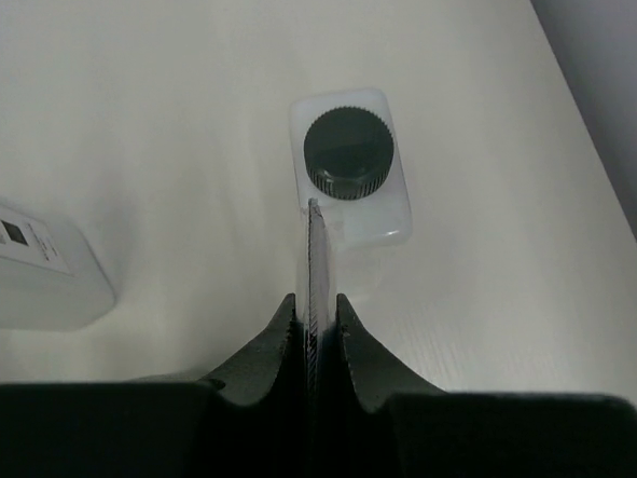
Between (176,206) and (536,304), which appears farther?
(176,206)

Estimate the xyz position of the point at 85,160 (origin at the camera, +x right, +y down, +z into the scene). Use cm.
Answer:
(-19.8, -6.7, 36.2)

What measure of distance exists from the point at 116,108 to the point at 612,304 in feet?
1.447

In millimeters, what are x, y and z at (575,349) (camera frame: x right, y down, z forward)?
(194, 83, 310)

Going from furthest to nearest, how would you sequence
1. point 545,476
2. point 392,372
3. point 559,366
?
point 559,366 → point 392,372 → point 545,476

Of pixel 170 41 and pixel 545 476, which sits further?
pixel 170 41

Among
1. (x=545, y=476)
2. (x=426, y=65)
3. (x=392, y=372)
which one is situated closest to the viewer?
(x=545, y=476)

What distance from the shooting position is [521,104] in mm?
364

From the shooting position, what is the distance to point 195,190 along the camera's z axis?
35.2 cm

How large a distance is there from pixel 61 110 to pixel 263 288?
242 millimetres

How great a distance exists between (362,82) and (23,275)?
293mm

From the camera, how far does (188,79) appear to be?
0.380 m

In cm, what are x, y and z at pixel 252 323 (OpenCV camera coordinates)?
(-5.0, 6.4, 32.3)

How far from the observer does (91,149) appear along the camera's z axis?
1.195ft

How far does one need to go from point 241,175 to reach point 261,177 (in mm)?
16

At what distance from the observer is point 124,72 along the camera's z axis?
38.3 centimetres

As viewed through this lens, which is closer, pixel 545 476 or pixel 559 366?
pixel 545 476

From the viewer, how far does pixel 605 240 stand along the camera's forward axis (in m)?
0.330

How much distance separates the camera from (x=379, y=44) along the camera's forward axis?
0.384 metres

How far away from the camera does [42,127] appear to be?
0.371 metres

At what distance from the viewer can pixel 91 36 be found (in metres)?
0.395

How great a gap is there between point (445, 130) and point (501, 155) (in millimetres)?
52

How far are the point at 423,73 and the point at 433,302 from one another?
0.203 metres
